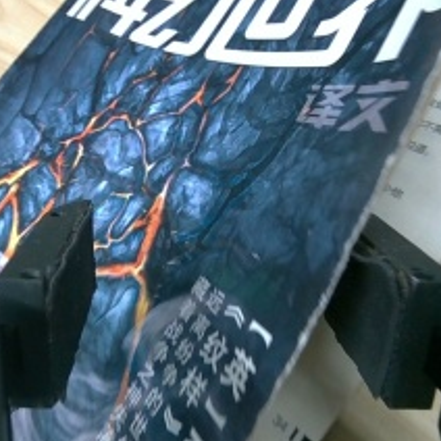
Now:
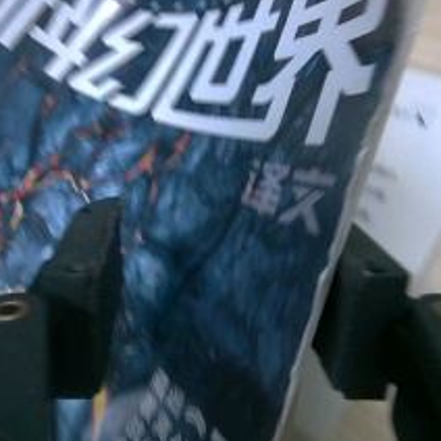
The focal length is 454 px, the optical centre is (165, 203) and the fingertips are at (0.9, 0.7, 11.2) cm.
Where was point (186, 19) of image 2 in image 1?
out of view
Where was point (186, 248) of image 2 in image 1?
[234, 168]
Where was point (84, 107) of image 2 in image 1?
[142, 56]
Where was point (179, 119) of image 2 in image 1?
[233, 56]
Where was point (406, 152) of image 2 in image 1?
out of view
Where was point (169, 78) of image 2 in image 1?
[224, 21]
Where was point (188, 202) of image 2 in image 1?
[238, 128]
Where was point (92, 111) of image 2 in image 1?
[149, 59]
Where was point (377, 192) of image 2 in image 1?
[437, 124]
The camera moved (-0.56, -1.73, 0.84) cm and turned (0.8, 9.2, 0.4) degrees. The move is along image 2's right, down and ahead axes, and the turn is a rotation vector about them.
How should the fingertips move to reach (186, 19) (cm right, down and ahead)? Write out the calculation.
In image 1: out of view, so can't triangulate
Depth by eye: about 16.4 cm
Right of the camera = (x - centre x) * depth / focal length = (186 - 165) * 16.4 / 454 = 0.8 cm
Down from the camera = (y - centre y) * depth / focal length = (19 - 203) * 16.4 / 454 = -6.6 cm
From the fingertips = (right, down, depth) - fingertips = (0.8, -6.6, 16.4) - (0.9, 0.7, 11.2) = (-0.1, -7.3, 5.2) cm
Between the fingers? no
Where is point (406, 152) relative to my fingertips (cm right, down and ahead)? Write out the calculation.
In image 1: out of view, so can't triangulate
Depth by eye: about 13.6 cm
Right of the camera = (x - centre x) * depth / focal length = (406 - 165) * 13.6 / 454 = 7.2 cm
Down from the camera = (y - centre y) * depth / focal length = (152 - 203) * 13.6 / 454 = -1.5 cm
From the fingertips = (right, down, depth) - fingertips = (7.2, -1.5, 13.6) - (0.9, 0.7, 11.2) = (6.3, -2.2, 2.4) cm
Between the fingers? no
